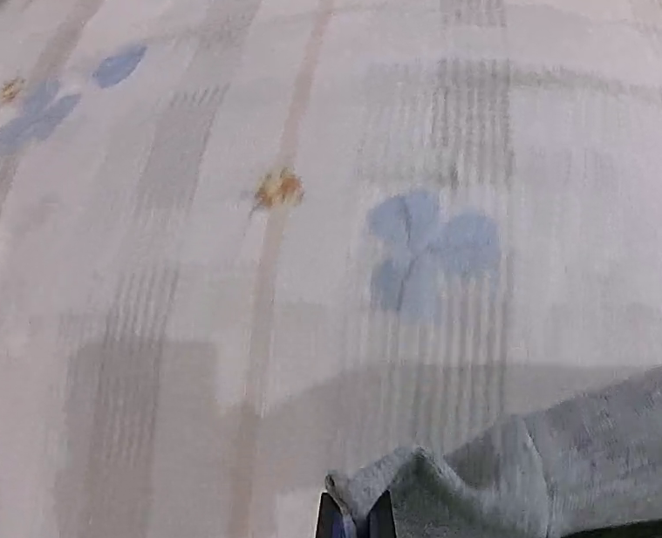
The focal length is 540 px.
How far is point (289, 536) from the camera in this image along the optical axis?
272mm

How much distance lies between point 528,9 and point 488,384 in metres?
0.33

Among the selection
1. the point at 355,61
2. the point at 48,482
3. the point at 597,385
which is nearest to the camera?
the point at 597,385

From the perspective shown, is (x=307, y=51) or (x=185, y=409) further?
(x=307, y=51)

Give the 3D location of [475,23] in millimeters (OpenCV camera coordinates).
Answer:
(117, -212, 409)

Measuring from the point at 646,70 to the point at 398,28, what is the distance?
20.6 centimetres

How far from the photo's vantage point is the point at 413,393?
0.937ft

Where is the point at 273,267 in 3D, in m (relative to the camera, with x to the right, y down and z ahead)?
(-0.037, -0.002, 0.350)

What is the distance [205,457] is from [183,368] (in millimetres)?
60

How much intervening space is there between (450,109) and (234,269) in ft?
0.63

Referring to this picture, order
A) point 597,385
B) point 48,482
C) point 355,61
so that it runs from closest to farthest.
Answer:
point 597,385
point 48,482
point 355,61

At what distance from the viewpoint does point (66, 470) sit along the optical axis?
325 mm

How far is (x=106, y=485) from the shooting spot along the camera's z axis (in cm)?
31.3

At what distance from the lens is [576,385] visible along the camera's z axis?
0.876 ft

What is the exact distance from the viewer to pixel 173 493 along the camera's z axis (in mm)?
300

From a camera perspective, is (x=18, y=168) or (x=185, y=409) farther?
(x=18, y=168)

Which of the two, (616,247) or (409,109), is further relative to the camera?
(409,109)

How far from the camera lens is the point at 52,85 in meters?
0.51

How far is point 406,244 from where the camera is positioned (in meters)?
0.33

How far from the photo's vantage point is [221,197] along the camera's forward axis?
1.266 feet

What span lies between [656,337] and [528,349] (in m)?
0.08

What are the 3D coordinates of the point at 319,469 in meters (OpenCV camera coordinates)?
(-0.007, 0.111, 0.284)

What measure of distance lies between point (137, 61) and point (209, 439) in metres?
0.38
